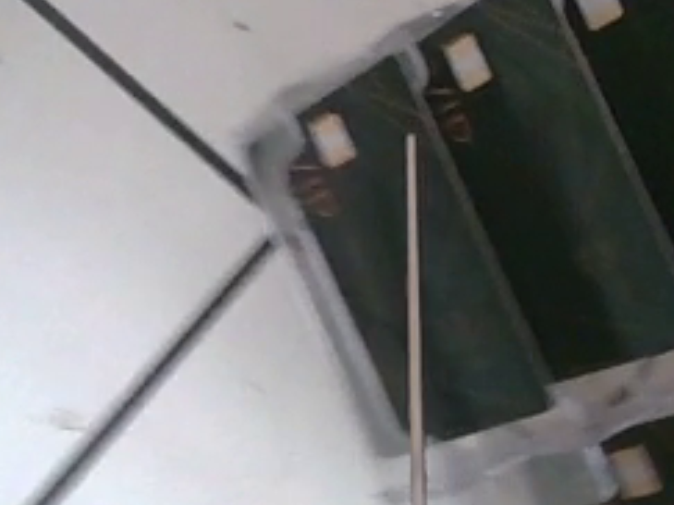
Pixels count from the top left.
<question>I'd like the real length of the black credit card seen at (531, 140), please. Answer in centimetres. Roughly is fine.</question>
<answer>8 centimetres, roughly.</answer>
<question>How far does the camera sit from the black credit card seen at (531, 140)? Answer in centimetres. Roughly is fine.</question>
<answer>Close to 23 centimetres.</answer>
